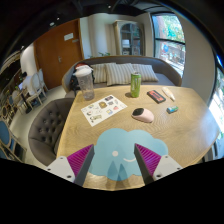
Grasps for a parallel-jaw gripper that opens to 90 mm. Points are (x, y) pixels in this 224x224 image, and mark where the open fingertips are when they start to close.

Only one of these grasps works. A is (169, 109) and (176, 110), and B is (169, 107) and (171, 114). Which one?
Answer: B

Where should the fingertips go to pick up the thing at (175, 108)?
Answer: [[167, 106], [177, 114]]

